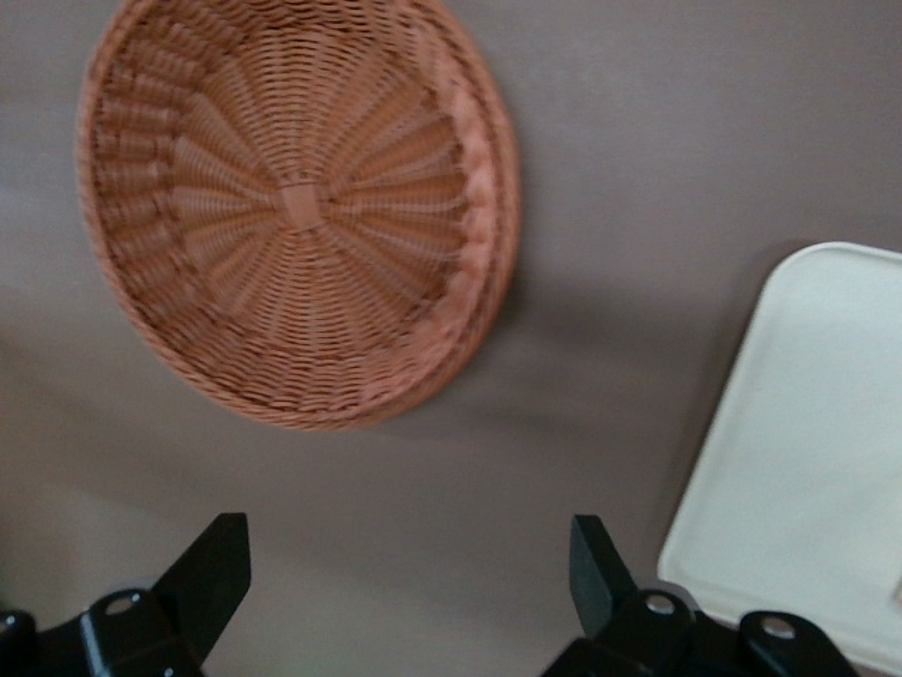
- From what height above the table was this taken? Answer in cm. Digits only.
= 36.2
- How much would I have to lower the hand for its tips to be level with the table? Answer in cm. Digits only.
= 22.6
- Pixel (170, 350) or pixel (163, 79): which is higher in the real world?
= pixel (170, 350)
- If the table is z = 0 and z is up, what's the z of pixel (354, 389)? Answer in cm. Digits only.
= 4.0
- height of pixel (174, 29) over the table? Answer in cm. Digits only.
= 3.6
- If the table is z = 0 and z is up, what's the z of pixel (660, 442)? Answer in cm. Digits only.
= 0.0
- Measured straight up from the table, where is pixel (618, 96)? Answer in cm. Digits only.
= 0.0
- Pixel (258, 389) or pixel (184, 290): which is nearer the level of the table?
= pixel (184, 290)
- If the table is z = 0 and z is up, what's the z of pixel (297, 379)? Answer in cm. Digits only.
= 3.1
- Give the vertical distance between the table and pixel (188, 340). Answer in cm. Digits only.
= 3.8
